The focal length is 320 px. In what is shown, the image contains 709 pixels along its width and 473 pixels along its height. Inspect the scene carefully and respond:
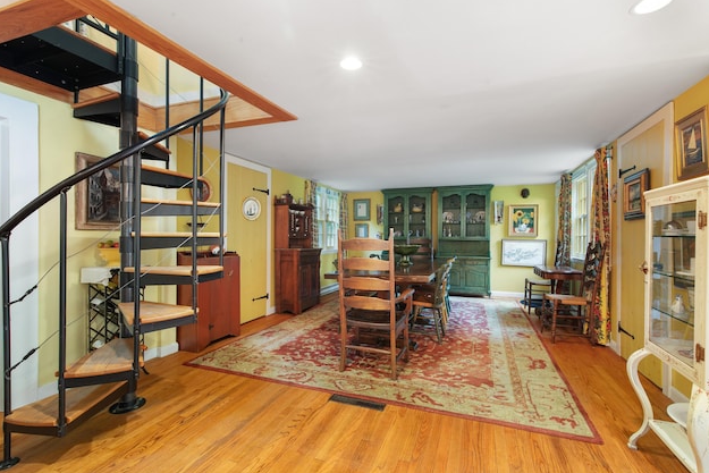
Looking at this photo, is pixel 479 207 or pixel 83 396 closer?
pixel 83 396

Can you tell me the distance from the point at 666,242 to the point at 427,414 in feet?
5.84

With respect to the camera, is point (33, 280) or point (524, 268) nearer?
point (33, 280)

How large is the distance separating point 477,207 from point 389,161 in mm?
2976

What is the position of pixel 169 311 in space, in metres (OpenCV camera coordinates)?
(-1.13, 0.46, 1.96)

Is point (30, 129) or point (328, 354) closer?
point (30, 129)

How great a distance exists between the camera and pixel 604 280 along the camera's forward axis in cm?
350

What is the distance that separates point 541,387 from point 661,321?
1028 millimetres

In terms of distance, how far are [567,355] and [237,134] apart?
4123mm

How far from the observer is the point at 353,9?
1495 millimetres

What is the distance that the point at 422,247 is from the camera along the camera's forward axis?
6775 mm

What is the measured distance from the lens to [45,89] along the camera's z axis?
2.27 meters

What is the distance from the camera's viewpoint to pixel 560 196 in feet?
18.1

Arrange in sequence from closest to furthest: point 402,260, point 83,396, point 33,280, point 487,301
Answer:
point 83,396
point 33,280
point 402,260
point 487,301

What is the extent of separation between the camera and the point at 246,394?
2.45 metres

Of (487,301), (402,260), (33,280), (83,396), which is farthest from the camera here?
(487,301)

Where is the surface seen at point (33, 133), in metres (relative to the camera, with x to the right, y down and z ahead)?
(-2.25, -0.72, 2.23)

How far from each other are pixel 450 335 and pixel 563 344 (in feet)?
3.94

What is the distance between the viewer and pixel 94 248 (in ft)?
8.74

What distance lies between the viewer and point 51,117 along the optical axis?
2355mm

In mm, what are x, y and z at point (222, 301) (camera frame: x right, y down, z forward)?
(-1492, 734, 3633)

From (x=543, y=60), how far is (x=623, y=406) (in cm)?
239

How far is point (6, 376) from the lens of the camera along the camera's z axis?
167cm
